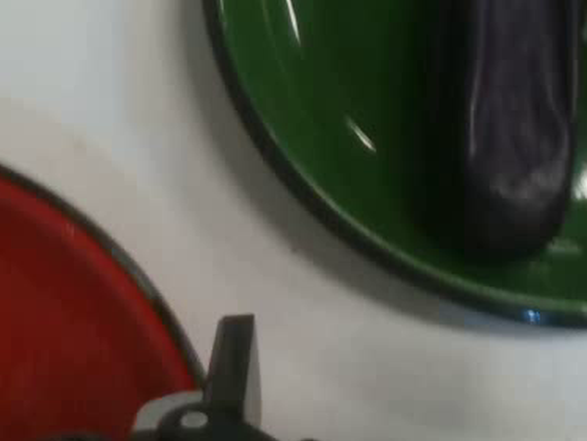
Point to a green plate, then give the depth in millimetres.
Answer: (304, 32), 299 mm
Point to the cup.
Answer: No cup in view, so I can't say.
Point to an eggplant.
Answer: (509, 32)
